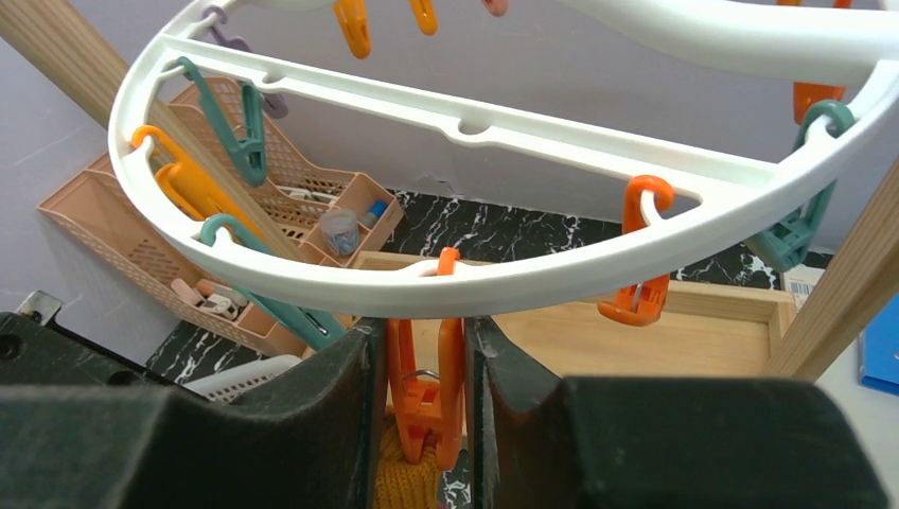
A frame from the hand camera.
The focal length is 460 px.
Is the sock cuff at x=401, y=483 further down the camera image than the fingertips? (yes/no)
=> Yes.
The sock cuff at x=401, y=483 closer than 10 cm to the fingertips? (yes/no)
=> yes
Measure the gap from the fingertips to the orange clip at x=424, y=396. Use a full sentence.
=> From the end effector fingertips to the orange clip at x=424, y=396 it is 26 mm.
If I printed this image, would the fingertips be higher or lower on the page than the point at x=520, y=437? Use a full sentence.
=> In the image, the fingertips appear higher than the point at x=520, y=437.
